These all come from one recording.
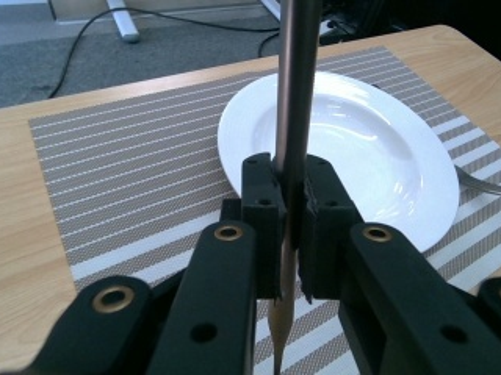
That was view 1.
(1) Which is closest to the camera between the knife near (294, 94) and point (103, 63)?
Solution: The knife near (294, 94).
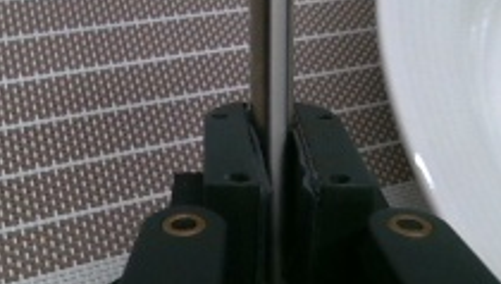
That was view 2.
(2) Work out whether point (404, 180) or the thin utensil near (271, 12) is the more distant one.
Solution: Point (404, 180).
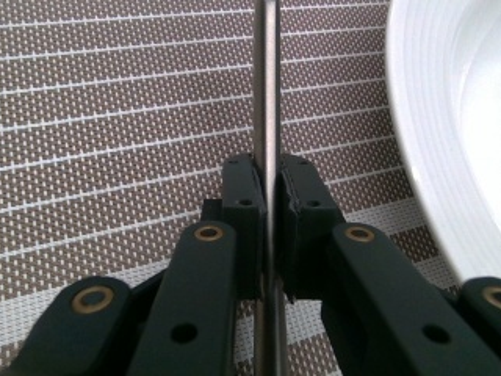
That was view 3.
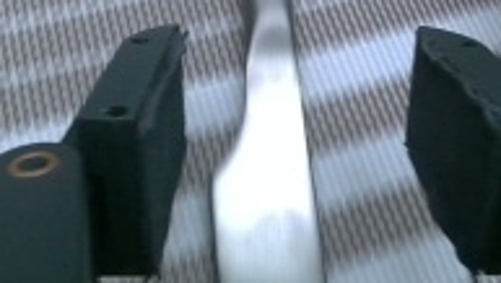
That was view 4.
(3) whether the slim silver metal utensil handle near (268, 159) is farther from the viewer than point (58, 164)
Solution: Yes.
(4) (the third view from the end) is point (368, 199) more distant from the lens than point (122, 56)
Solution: No.
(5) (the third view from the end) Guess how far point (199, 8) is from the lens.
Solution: Approx. 15 centimeters.
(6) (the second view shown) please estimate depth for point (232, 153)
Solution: Approx. 9 centimeters.
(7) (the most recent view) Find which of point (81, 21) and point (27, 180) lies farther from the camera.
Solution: Point (81, 21).
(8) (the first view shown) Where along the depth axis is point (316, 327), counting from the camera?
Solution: Approx. 23 centimeters.
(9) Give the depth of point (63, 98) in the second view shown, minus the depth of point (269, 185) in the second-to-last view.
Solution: 4 centimeters.
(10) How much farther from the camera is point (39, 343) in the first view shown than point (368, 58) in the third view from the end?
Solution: 4 centimeters.
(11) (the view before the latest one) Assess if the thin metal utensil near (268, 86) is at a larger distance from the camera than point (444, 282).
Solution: No.
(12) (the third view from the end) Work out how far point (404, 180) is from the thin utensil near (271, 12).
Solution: Approx. 8 centimeters.
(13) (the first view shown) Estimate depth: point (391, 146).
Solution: Approx. 32 centimeters.
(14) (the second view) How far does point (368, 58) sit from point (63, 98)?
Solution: Approx. 9 centimeters.
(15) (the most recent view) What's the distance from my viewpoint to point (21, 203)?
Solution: Approx. 7 centimeters.
